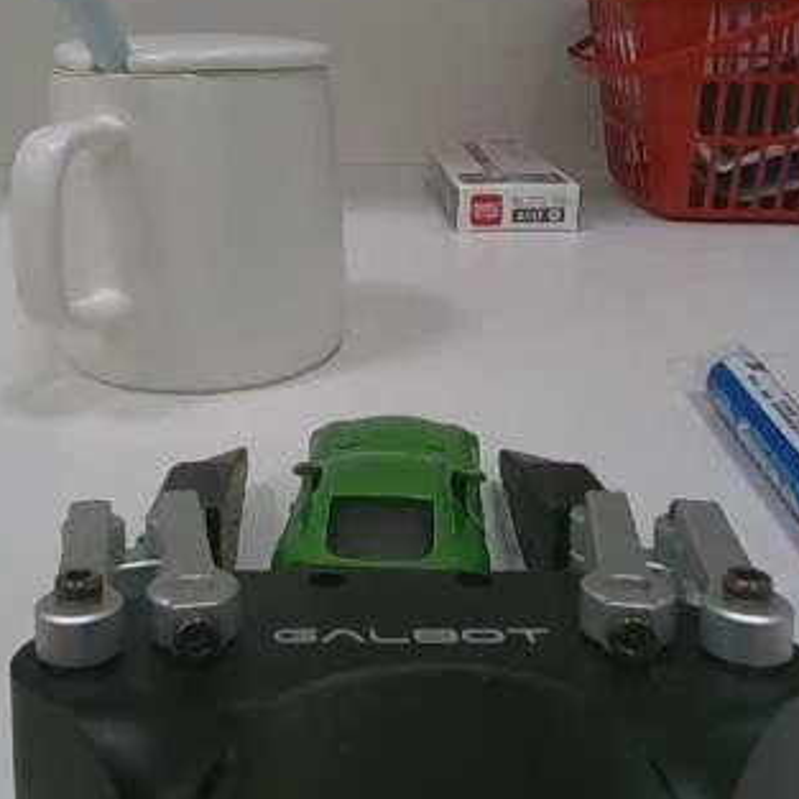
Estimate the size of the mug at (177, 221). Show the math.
Real size ≈ 9.8 cm
Edge pixels: (177, 37), (177, 389)
Size in pixels = 389 - 37 = 352 px
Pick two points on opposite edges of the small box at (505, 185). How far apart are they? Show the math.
Real size ≈ 6.0 cm
Edge pixels: (448, 187), (578, 183)
Size in pixels = √((578 - 448)² + (187 - 183)²) = 130 px
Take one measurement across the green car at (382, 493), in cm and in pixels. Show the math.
Real size ≈ 3.5 cm
Edge pixels: (298, 493), (479, 495)
Size in pixels = √((479 - 298)² + (495 - 493)²) = 181 px
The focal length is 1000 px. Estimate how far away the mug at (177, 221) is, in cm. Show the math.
Depth = focal length · real size / size in pixels = 1000 · 9.8 / 352 = 27.8 cm
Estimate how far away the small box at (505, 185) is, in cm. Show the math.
Depth = focal length · real size / size in pixels = 1000 · 6.0 / 130 = 46.2 cm
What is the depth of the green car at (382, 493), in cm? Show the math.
Depth = focal length · real size / size in pixels = 1000 · 3.5 / 181 = 19.3 cm
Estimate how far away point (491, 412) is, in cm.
27.1
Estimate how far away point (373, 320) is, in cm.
34.8
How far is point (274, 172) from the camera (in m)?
0.278
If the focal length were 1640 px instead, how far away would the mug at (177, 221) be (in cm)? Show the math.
Depth = focal length · real size / size in pixels = 1640 · 9.8 / 352 = 45.7 cm
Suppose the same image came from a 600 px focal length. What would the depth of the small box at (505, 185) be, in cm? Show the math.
Depth = focal length · real size / size in pixels = 600 · 6.0 / 130 = 27.7 cm
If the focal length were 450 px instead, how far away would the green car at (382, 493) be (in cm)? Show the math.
Depth = focal length · real size / size in pixels = 450 · 3.5 / 181 = 8.7 cm
